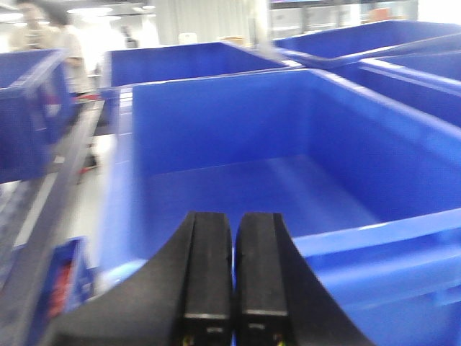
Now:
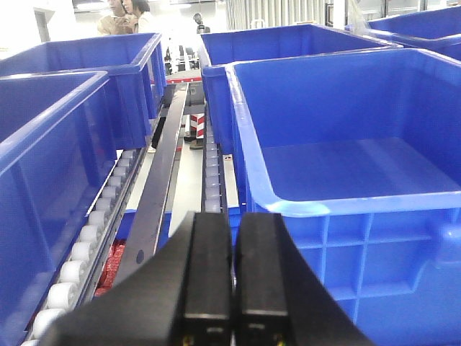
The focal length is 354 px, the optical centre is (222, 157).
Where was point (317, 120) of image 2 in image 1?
[224, 142]
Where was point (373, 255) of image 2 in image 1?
hidden
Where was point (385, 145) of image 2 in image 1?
[291, 164]
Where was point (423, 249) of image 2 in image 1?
hidden
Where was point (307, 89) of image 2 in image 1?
[211, 111]
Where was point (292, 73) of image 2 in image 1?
[194, 95]
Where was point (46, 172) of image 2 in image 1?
out of view
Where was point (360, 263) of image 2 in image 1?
hidden
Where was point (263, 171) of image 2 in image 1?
[114, 223]
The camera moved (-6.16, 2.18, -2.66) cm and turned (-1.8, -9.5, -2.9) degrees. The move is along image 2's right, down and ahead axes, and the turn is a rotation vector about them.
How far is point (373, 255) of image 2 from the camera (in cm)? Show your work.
In image 1: hidden, so can't triangulate
Depth by eye ≈ 23.7 cm
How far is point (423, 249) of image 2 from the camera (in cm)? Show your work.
In image 1: hidden, so can't triangulate
Depth by eye ≈ 23.1 cm
